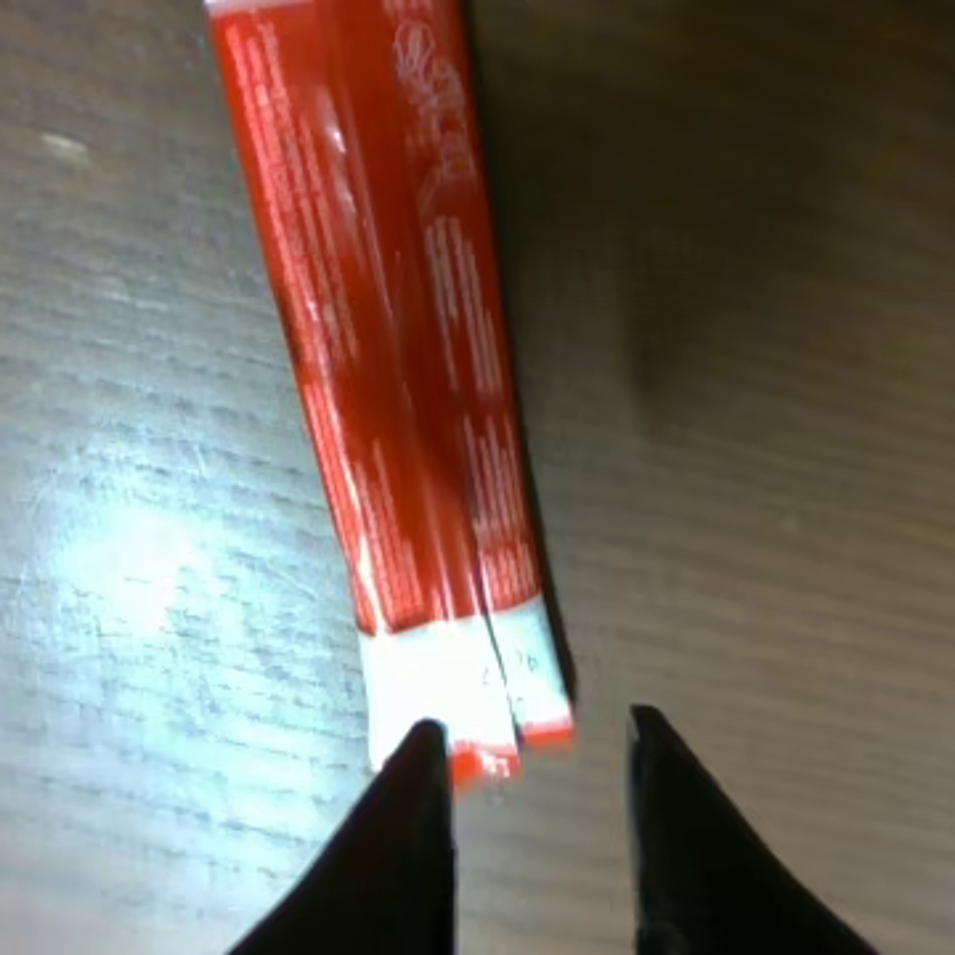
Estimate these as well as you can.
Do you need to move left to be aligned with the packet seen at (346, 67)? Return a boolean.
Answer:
True
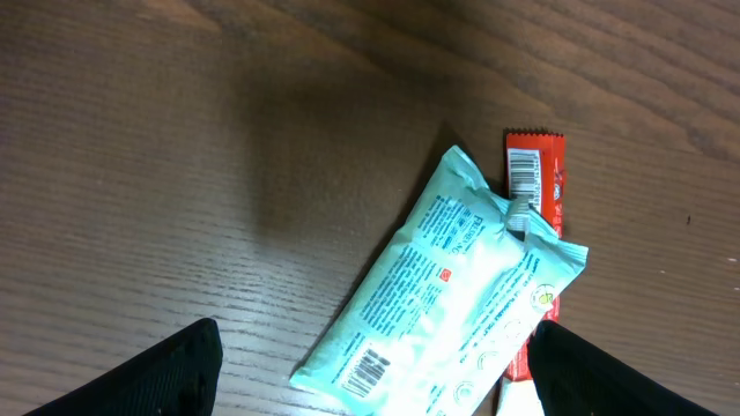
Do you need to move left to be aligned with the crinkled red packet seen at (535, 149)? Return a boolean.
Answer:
False
